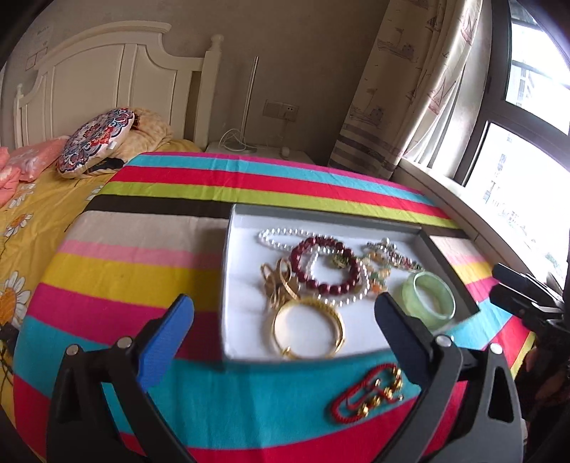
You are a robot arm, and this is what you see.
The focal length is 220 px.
depth separation the white tray at 246,331 to the spot at 260,220:
9.7 cm
the spot at 429,149 camera distance:
70.4 cm
distant one of the striped bedspread at 143,271, the spot at 335,130:
the spot at 335,130
